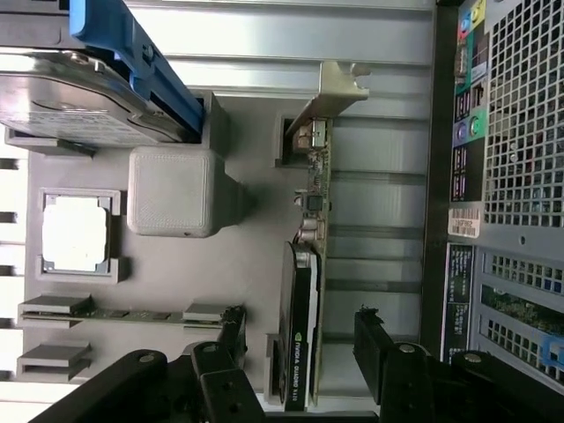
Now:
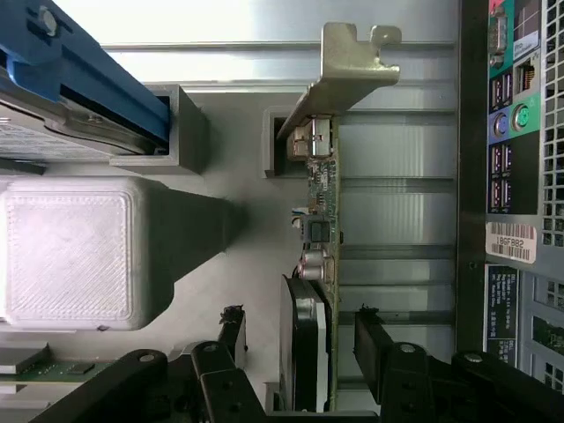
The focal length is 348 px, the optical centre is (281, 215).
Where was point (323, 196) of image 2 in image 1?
[319, 178]
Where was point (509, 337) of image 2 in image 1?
[464, 302]
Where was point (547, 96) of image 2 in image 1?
[490, 111]
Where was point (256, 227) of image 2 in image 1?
[265, 206]
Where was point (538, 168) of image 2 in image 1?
[483, 165]
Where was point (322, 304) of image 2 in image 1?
[314, 256]
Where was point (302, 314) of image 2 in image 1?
[300, 264]
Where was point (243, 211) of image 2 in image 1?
[254, 194]
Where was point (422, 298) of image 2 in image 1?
[397, 270]
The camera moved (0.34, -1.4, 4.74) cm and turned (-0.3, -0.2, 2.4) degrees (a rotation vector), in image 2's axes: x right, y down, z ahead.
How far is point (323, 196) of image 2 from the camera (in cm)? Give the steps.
Match in image 1: (319, 178)
Lens distortion: small
With the camera's turn undone = (319, 178) rotated by (0.3, 0.2, -2.4) degrees = (319, 175)
Shift in y = 175 − 196 = -21 px
Pixels from centre = 175 − 215 = -40 px
Depth = (focal length × move down − pixels from centre × move ahead) ÷ shift = (348 × (-1.4) − (-40) × 4.74) ÷ (-21) = (-487.2 − (-189.6)) ÷ (-21) = -297.6 ÷ (-21) = 14.2 cm
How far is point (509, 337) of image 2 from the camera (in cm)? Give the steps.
Match in image 1: (464, 302)
Lens distortion: small
With the camera's turn undone = (464, 302) rotated by (0.3, 0.2, -2.4) degrees = (469, 292)
Shift in y = 292 − 337 = -45 px
Pixels from centre = 292 − 215 = 77 px
Depth = (focal length × move down − pixels from centre × move ahead) ÷ shift = (348 × (-1.4) − 77 × 4.74) ÷ (-45) = (-487.2 − 364.98) ÷ (-45) = -852.18 ÷ (-45) = 18.9 cm
